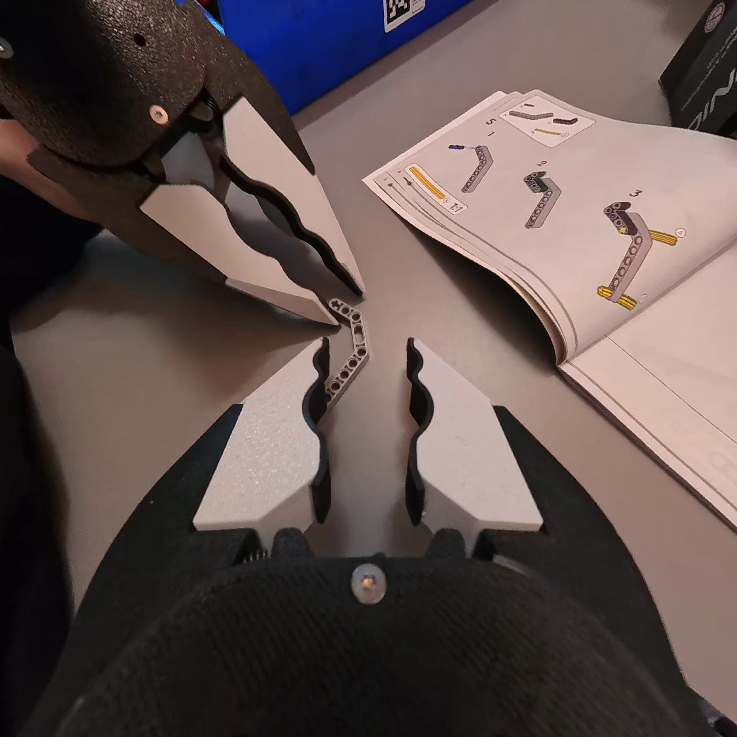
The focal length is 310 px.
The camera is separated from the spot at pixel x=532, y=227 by 163 mm.
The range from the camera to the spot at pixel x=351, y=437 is 167 mm.
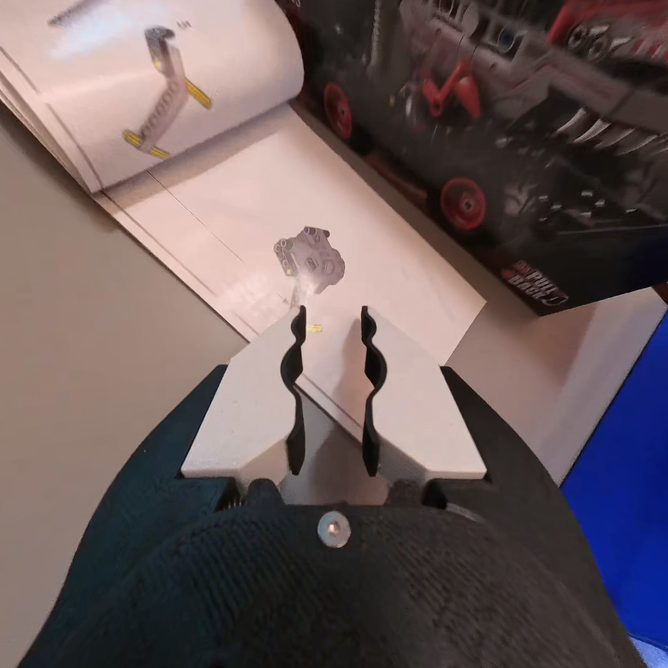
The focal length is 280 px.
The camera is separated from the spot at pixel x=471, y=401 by 80 mm.
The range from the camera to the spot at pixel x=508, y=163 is 141 mm.
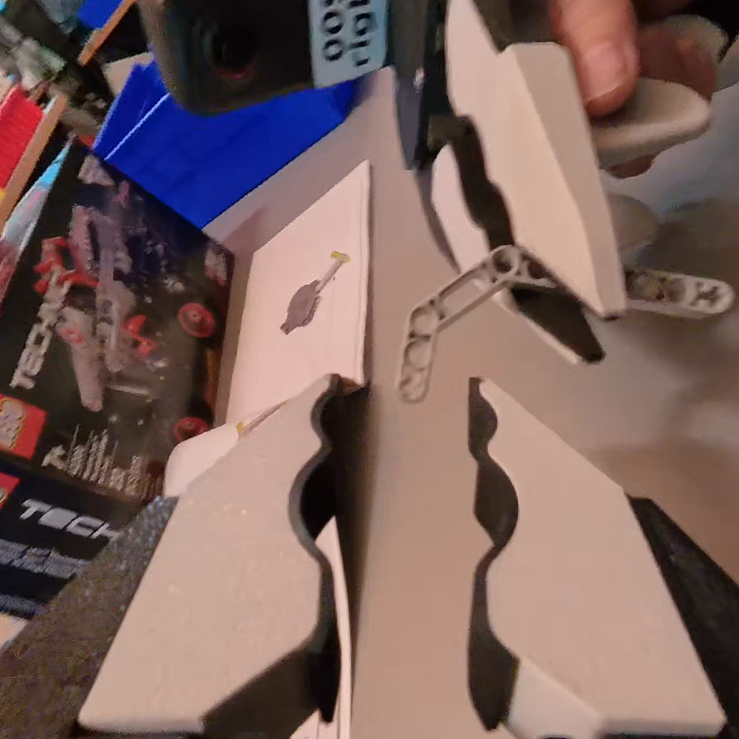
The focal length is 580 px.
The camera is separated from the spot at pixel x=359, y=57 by 233 mm.
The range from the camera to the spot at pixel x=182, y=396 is 406 mm.
